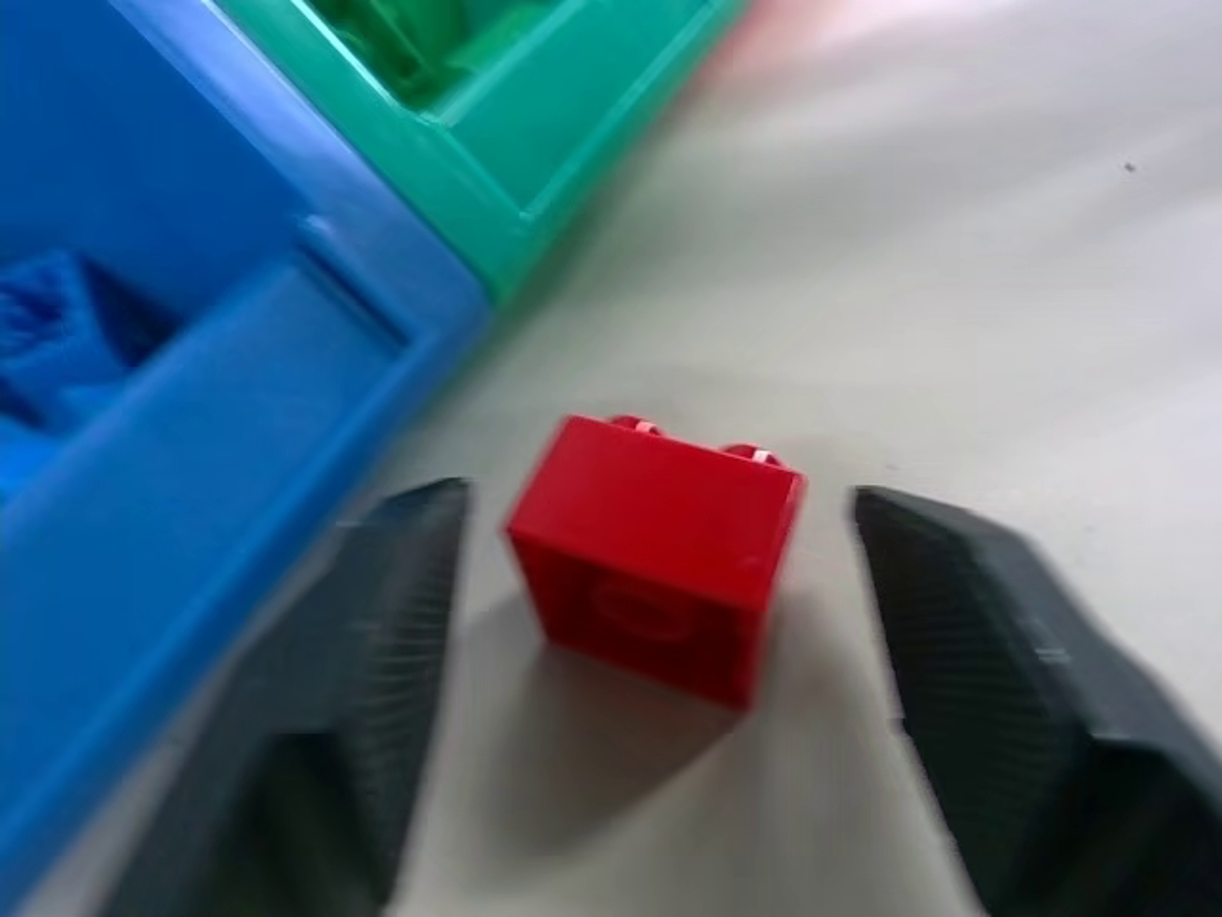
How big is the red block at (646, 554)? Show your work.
True size ≈ 3.4 cm
Opposite edges: (509, 520), (774, 586)
Apparent size = √((774 − 509)² + (586 − 520)²) = 273 px
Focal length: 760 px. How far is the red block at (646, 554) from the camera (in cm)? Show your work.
Depth = focal length × true size / apparent size = 760 × 3.4 / 273 = 9.5 cm
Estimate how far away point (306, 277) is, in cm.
9.6
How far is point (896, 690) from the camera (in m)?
0.10
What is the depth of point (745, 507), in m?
0.09
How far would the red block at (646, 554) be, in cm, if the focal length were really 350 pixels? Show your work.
Depth = focal length × true size / apparent size = 350 × 3.4 / 273 = 4.4 cm
